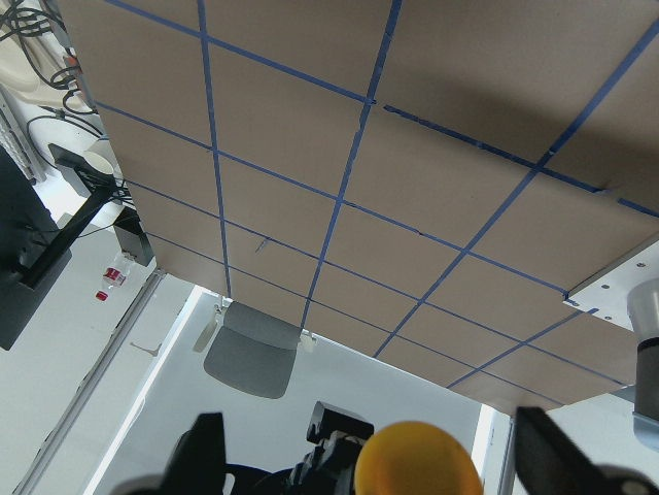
Question: Which one is farther, camera-wise: the spot at pixel (217, 281) or the spot at pixel (526, 354)? Tell me briefly.
Answer: I think the spot at pixel (217, 281).

Question: Depth-wise, the spot at pixel (219, 105) or the spot at pixel (275, 281): which comes first? Tell me briefly.
Answer: The spot at pixel (219, 105), by the look of it.

Question: What's the distance from my viewpoint to the spot at pixel (538, 369) (cm)? Tell me briefly.
Answer: Looks like 113.4 centimetres.

Question: The spot at pixel (340, 106) — depth (cm)? Tell me briefly.
Answer: About 66.7 centimetres.

